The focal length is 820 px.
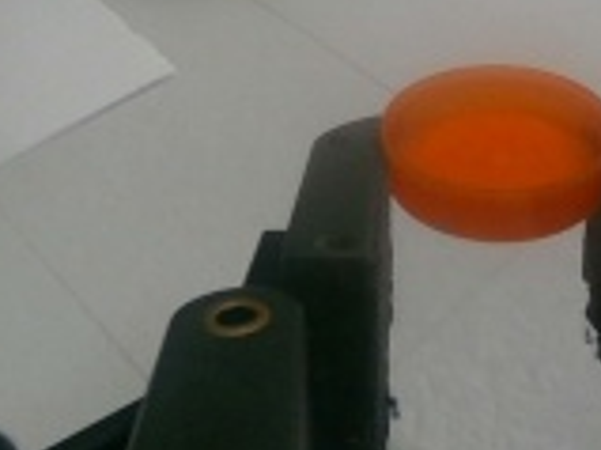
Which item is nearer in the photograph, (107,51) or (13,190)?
(13,190)

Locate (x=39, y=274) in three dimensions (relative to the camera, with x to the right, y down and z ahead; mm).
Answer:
(-54, 10, 186)

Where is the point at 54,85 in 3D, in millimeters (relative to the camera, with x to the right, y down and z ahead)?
(-63, -37, 224)

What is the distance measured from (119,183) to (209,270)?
0.035 meters

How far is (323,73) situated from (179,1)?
5.4 cm

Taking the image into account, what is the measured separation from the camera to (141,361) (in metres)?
0.171

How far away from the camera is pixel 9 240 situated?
19.2 cm

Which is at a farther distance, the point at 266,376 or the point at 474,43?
the point at 474,43

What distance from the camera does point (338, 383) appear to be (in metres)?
0.072

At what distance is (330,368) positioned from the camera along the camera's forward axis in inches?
2.83

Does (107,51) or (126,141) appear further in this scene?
(107,51)

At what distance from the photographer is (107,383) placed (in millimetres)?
168

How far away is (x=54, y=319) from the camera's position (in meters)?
0.178

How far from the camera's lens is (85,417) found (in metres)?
0.164

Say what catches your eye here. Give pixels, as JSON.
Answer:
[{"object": "flat orange cap", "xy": [497, 145]}]

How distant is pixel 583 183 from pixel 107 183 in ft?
0.459

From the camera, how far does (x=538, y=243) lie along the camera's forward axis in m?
0.179

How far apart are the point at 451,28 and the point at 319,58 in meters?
0.039
